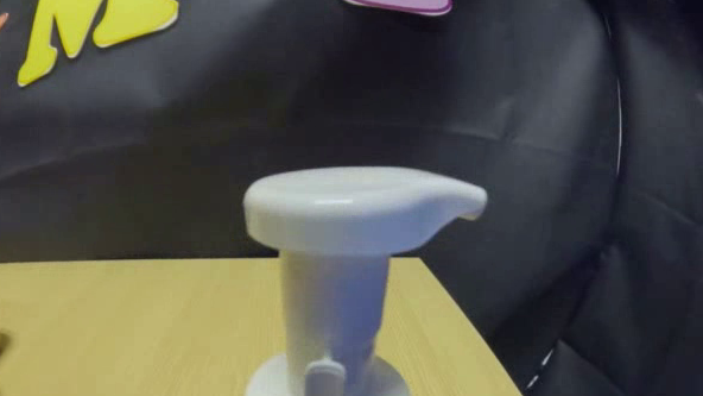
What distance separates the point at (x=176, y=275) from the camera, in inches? 19.2
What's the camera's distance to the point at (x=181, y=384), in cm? 26.6
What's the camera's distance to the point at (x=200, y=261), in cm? 54.3
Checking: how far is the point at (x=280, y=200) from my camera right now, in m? 0.071
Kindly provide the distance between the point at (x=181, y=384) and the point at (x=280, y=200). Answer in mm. 289
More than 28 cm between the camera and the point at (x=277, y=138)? Yes.
